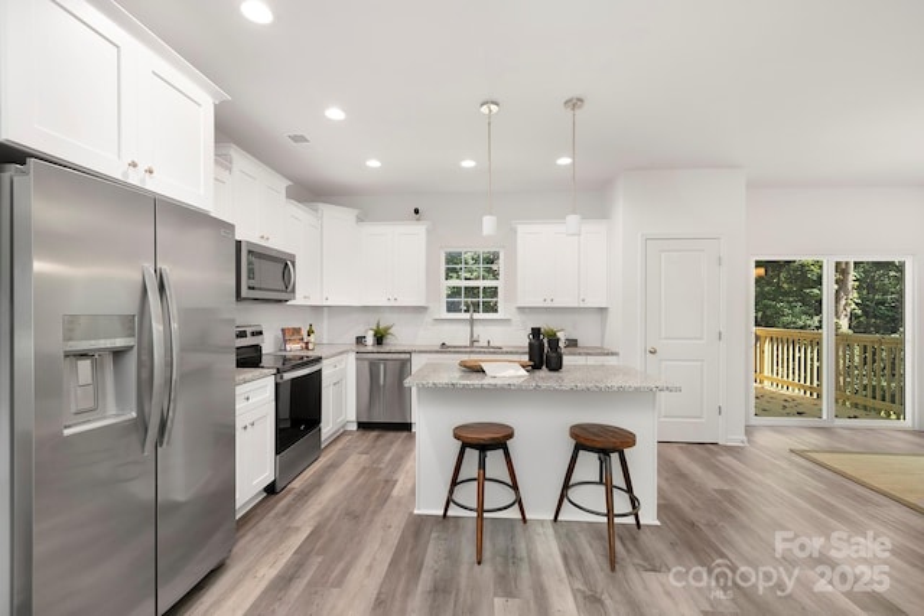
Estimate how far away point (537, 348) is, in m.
2.984
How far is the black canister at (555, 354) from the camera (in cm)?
286.9
